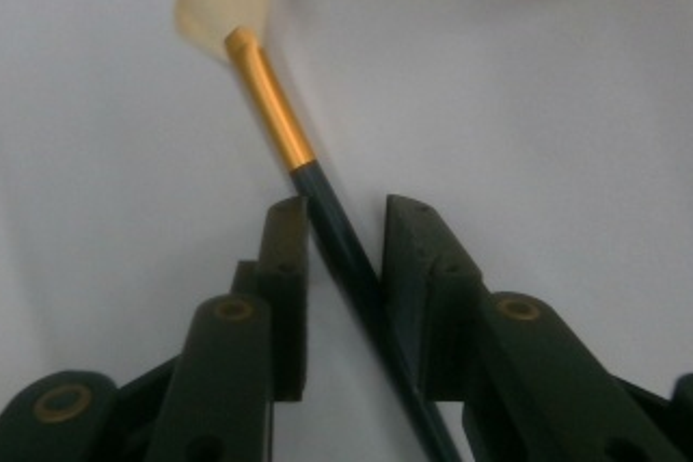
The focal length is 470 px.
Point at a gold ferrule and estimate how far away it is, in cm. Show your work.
Position in the image: (242, 46)
Edges: (234, 30), (303, 162)
Apparent size = √((303 - 234)² + (162 - 30)²) = 149 px
Real size ≈ 3.5 cm
Distance = focal length × real size / apparent size = 470 × 3.5 / 149 = 11.0 cm
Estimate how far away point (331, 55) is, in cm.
11.1
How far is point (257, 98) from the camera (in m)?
0.108
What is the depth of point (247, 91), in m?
0.111
